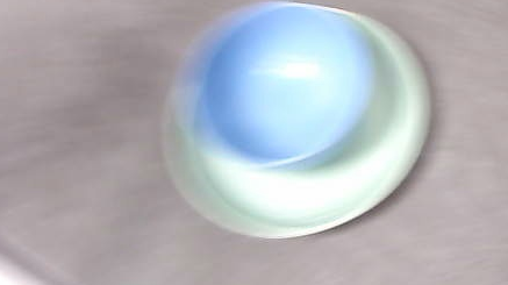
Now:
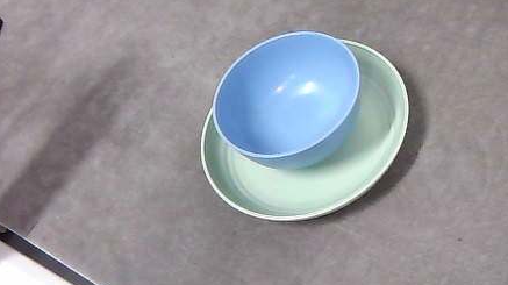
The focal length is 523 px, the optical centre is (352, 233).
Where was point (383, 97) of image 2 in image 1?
[391, 83]
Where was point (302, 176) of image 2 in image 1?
[300, 177]
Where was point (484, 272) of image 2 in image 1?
out of view
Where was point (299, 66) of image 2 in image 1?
[295, 46]
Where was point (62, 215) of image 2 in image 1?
[22, 211]
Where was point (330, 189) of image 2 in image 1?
[332, 194]
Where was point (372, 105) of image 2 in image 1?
[379, 94]
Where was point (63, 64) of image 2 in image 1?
[12, 22]
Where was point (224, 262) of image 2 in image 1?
[212, 275]
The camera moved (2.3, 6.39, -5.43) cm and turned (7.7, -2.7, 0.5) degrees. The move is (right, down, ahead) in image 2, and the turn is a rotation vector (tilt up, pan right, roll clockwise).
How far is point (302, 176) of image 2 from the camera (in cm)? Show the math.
Match in image 1: (300, 177)
Lens distortion: small
With the camera's turn undone = (300, 177) rotated by (-7.7, 2.7, -0.5) degrees = (325, 248)
Disparity in y = 248 - 176 = 72 px
Pixels from centre = 248 - 233 = 15 px
Depth = (focal length · move down - pixels from centre · move ahead) / disparity = (523 · 6.39 - 15 · (-5.43)) / 72 = (3341.97 - (-81.45)) / 72 = 3423.42 / 72 = 47.5 cm
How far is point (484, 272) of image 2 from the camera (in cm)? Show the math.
Match in image 1: out of view, so can't triangulate
Depth by eye ≈ 40.7 cm
